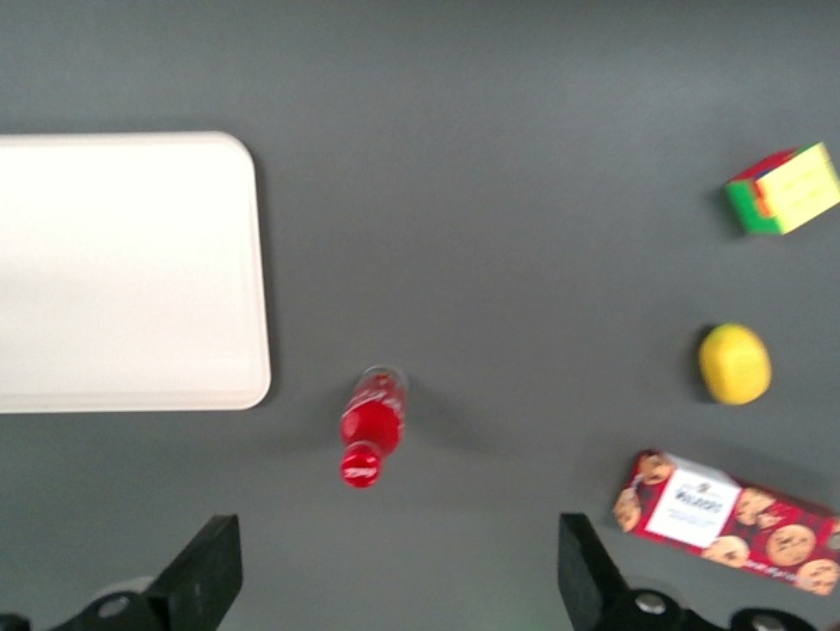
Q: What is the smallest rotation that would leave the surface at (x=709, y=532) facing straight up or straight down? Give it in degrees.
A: Roughly 1 degree
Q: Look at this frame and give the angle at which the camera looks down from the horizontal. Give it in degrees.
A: Roughly 81 degrees
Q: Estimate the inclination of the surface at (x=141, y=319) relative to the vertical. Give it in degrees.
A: Roughly 90 degrees
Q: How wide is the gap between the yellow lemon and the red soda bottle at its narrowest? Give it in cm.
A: Roughly 29 centimeters
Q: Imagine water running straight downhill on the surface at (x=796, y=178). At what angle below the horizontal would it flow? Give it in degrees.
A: Roughly 1 degree
